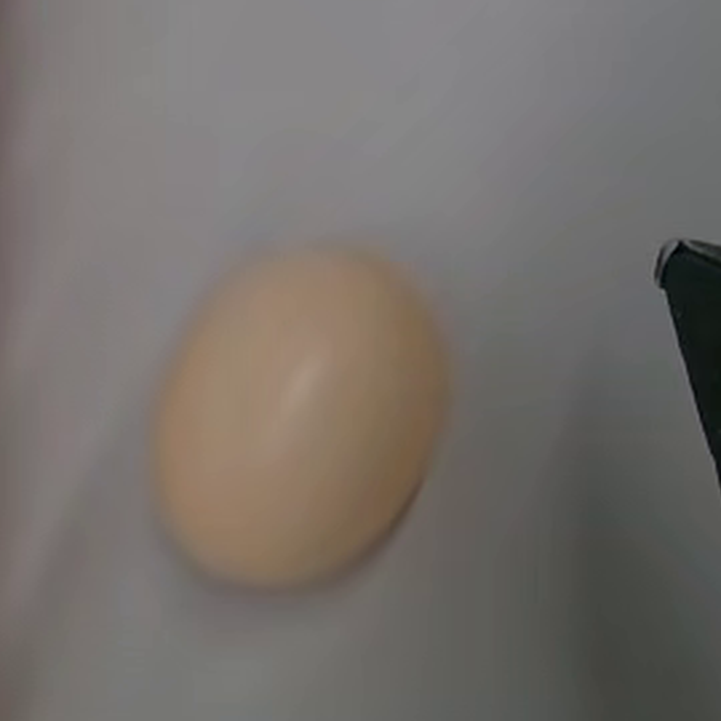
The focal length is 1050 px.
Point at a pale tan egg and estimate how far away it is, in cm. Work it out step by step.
Position in the image: (305, 399)
Opposite edges: (232, 581), (363, 254)
Span in the image = √((363 − 232)² + (581 − 254)²) = 352 px
Actual span ≈ 4.6 cm
Depth = focal length × actual span / span in the image = 1050 × 4.6 / 352 = 13.7 cm
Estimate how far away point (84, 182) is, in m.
0.191
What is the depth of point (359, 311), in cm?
13.4
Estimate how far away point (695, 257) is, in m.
0.097
